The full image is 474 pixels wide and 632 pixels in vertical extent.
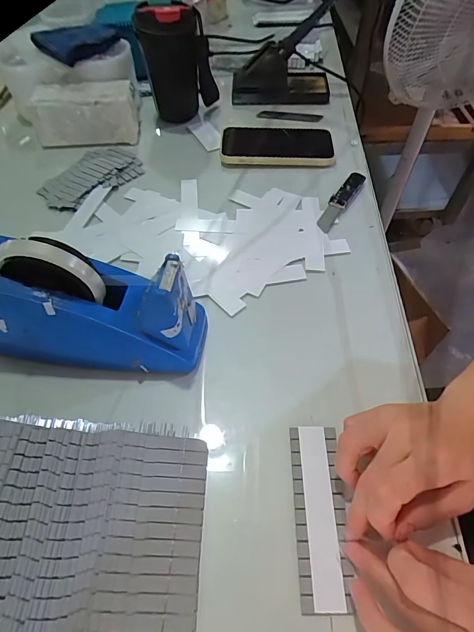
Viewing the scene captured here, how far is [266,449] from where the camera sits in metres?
0.32

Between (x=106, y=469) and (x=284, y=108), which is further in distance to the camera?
(x=284, y=108)

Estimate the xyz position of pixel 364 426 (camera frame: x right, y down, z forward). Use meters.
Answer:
(0.095, 0.082, 0.287)

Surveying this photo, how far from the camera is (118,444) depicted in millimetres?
308

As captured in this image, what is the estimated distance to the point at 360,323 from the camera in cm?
40.7

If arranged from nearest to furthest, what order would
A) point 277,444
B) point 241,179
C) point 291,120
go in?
point 277,444, point 241,179, point 291,120

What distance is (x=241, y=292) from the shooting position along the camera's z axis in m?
0.41

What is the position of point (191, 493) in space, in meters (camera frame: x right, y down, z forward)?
(-0.035, 0.138, 0.300)

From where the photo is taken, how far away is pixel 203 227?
46.9 centimetres

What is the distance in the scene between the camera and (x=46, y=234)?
0.47 m

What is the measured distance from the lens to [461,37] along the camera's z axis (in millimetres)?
657

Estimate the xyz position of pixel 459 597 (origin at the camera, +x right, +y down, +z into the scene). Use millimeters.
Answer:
(125, 158, 216)

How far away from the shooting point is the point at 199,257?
1.464 ft

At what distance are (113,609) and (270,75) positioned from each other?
71.3 cm

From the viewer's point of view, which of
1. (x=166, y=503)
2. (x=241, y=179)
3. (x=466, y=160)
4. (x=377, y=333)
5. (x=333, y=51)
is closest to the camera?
(x=166, y=503)

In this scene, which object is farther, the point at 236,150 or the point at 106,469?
the point at 236,150

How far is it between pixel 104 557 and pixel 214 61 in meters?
0.76

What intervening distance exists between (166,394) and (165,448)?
5.6 centimetres

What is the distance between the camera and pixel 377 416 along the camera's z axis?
29.2cm

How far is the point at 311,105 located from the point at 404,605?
2.189ft

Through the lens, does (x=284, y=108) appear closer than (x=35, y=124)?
No

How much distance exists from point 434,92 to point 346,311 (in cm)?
65.4

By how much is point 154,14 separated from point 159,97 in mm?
118
